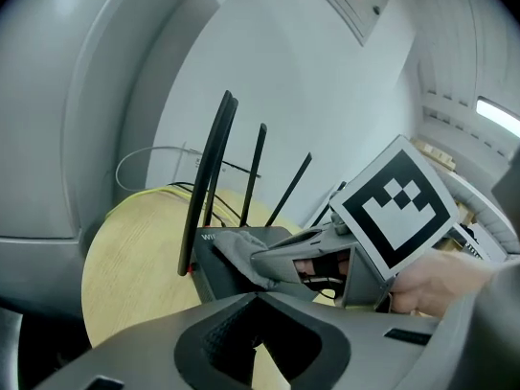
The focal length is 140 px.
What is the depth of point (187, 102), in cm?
33.0
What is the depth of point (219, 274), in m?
0.168
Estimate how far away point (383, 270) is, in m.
0.070
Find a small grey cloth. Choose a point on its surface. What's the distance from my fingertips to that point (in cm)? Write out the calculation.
Where the fingertips would meet: at (268, 284), depth ≈ 11.0 cm
Small grey cloth: at (237, 245), depth ≈ 19.3 cm
Forward = object depth - fingertip depth = 19.3 - 11.0 = 8.3 cm
Right of the fingertips ≈ -3.6 cm
Down from the fingertips ≈ -1.5 cm
Straight-line distance = sqrt(forward^2 + right^2 + down^2) = sqrt(8.3^2 + (-3.6)^2 + (-1.5)^2) = 9.2 cm
